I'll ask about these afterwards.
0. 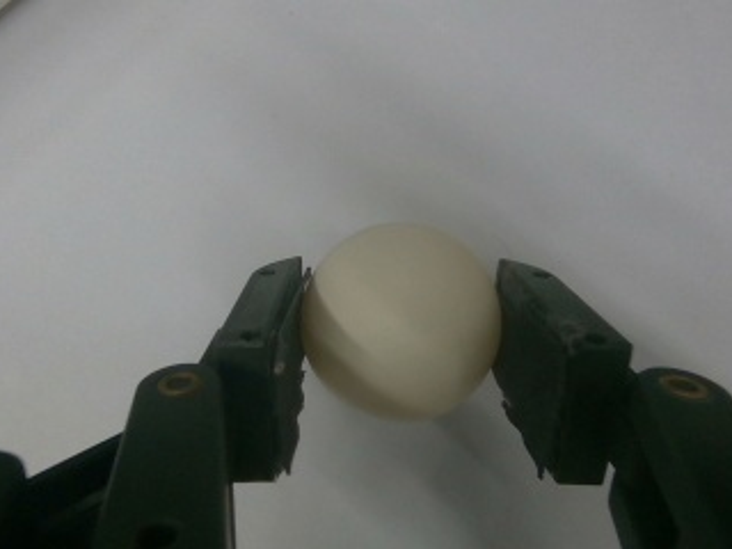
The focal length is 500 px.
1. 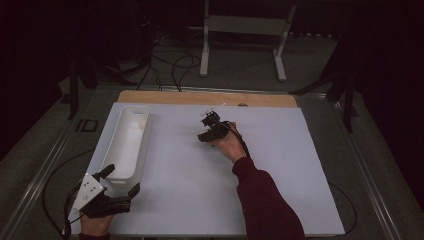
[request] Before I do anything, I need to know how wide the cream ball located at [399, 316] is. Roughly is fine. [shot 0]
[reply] 0.04 meters
